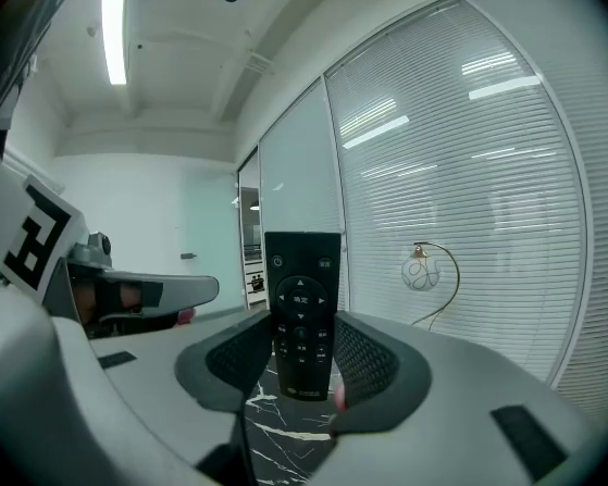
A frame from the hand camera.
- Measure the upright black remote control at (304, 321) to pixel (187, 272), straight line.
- 264 centimetres.
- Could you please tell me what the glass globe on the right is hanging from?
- The glass globe is hanging from a curved, gold-coloured stand.
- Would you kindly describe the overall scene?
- The view shows an indoor room with white walls, bright strip lighting and large glass panels with horizontal blinds behind them. In the foreground, a gripper with dark textured pads is around an object above a dark, marble-patterned surface. A decorative lamp-like item with a clear globe stands to the right.
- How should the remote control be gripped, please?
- Gently by its sides, avoiding the buttons.
